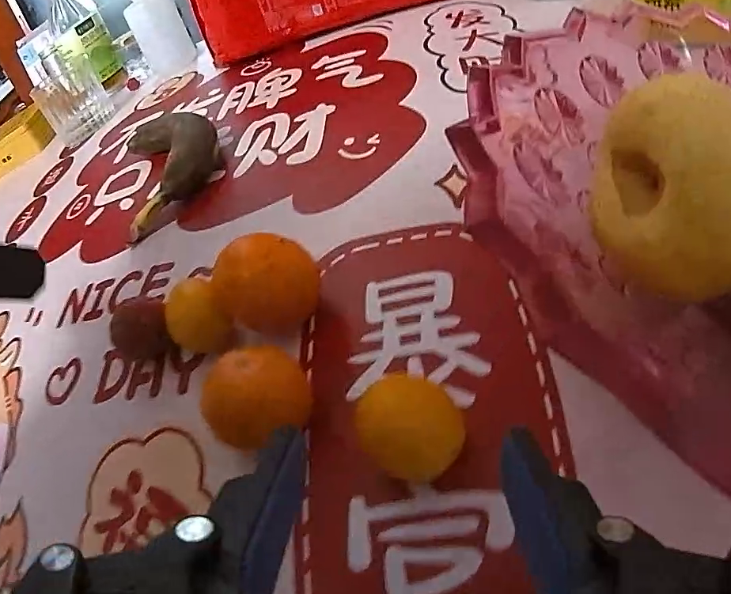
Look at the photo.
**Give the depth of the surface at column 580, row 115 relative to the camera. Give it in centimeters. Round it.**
19 cm

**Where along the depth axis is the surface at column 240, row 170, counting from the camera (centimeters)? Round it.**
31 cm

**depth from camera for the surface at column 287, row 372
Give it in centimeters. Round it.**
16 cm

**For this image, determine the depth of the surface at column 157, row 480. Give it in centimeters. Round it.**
18 cm

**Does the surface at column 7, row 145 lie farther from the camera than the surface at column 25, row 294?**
Yep

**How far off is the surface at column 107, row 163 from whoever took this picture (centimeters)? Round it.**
40 cm

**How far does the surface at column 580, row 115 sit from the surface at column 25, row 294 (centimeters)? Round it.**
23 cm

